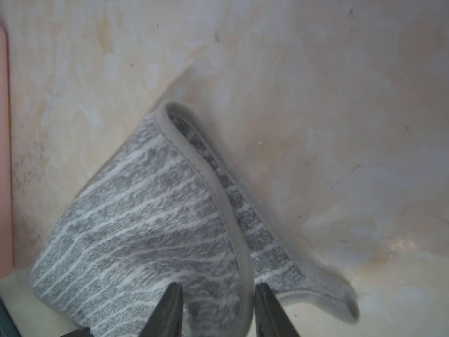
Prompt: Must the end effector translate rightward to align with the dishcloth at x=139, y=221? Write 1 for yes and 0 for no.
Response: 0

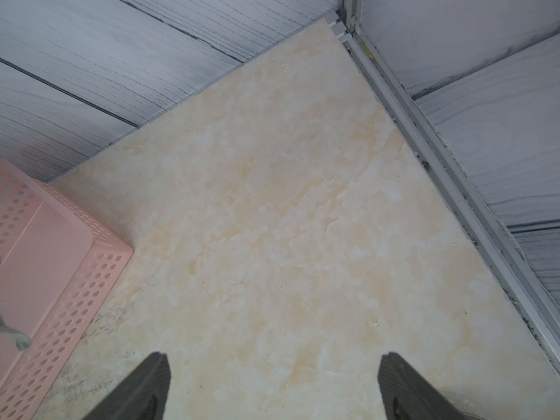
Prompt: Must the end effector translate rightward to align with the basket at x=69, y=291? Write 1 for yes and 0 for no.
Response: 0

